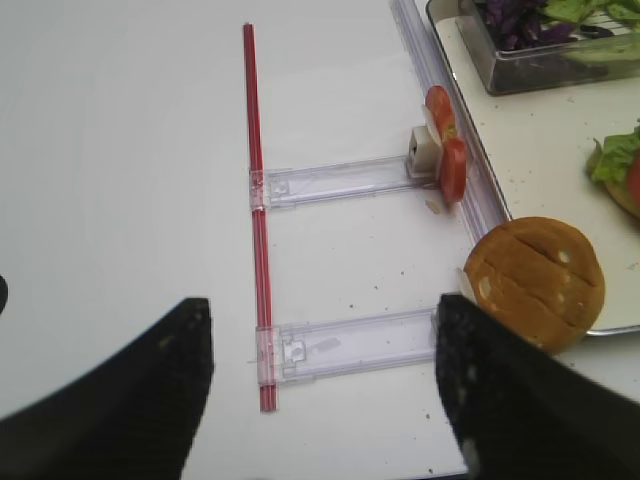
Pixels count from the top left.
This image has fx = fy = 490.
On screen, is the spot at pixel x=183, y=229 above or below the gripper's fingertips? above
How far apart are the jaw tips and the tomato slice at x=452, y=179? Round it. 10in
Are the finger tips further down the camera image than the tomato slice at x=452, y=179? yes
